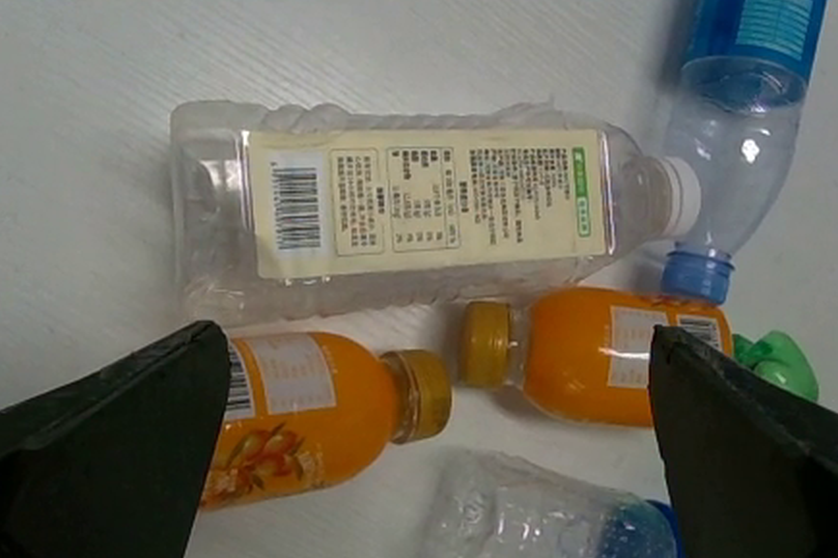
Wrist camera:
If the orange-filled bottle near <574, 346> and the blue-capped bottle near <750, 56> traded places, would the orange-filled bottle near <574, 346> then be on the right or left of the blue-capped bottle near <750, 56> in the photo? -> right
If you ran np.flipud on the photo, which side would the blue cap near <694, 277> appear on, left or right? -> right
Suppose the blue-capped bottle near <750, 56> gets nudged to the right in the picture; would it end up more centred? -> no
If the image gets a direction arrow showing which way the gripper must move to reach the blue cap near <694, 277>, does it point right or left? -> right
